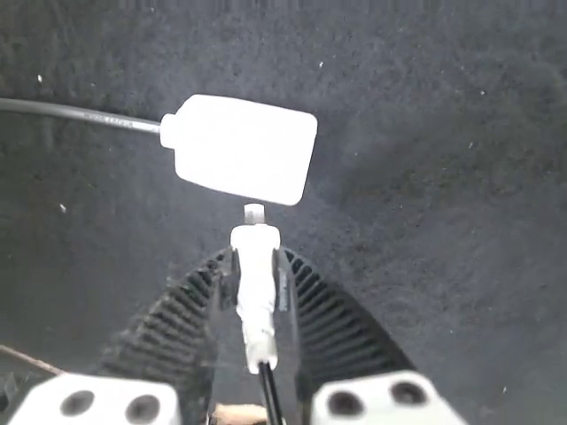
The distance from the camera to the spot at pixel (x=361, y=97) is 0.15 metres.
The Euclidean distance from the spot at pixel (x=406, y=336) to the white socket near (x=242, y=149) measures 0.14 metres.
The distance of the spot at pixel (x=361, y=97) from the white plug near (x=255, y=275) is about 0.08 metres.
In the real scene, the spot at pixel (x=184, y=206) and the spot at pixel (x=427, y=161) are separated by 0.10 metres, point to point.
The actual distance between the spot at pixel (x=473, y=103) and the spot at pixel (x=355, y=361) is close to 0.11 metres.
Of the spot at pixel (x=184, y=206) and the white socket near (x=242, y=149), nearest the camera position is the white socket near (x=242, y=149).
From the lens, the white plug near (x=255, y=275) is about 0.12 metres away.
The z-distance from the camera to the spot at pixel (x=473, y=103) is 0.15 metres.
